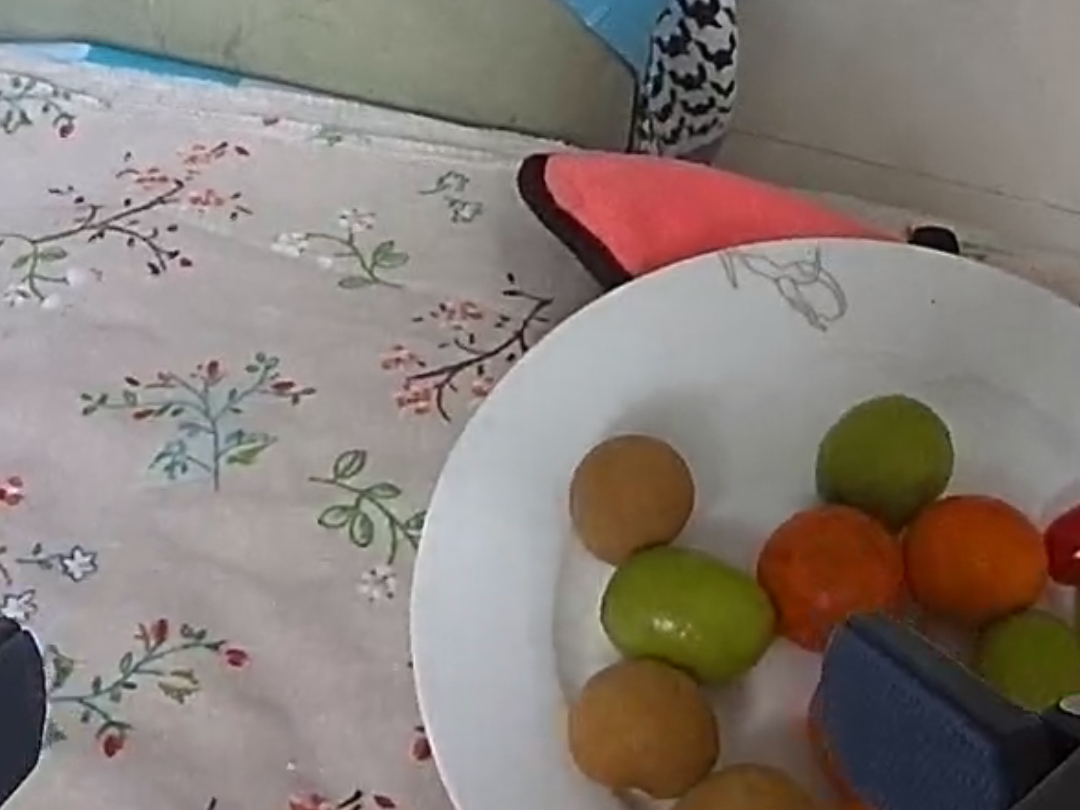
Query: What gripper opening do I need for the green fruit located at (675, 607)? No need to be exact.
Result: 2 centimetres
